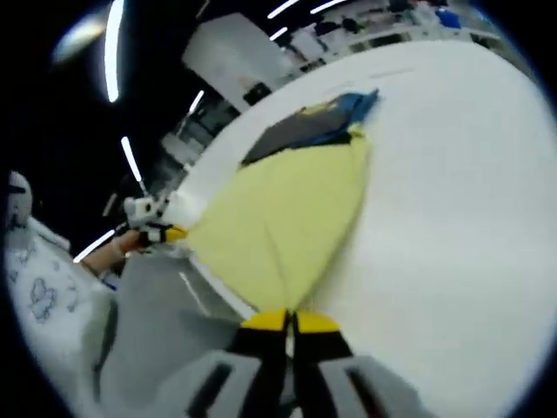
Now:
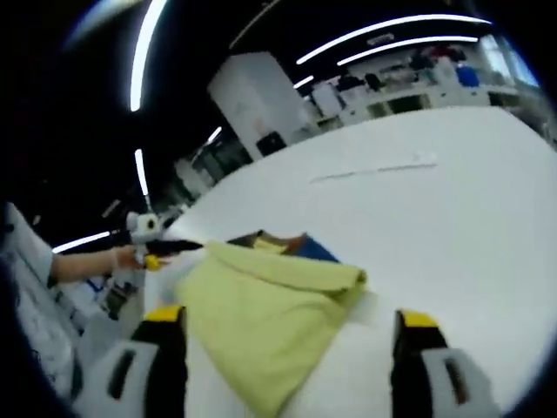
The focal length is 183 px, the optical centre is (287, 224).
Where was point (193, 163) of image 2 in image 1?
[180, 135]
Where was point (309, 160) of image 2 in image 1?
[308, 88]
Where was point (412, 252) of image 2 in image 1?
[407, 103]
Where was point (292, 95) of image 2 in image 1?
[271, 46]
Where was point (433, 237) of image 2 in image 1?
[418, 97]
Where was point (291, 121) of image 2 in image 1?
[275, 70]
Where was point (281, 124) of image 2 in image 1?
[265, 74]
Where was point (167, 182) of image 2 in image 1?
[158, 160]
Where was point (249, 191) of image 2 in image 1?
[258, 122]
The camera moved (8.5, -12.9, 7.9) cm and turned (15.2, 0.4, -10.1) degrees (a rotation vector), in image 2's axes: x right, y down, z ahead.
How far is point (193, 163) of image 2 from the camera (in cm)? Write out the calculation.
Same point in image 1: (180, 135)
Lens distortion: too large to triangulate
Estimated depth ≈ 516.5 cm
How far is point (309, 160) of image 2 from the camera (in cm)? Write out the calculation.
Same point in image 1: (308, 88)
Lens distortion: too large to triangulate
Estimated depth ≈ 63.7 cm
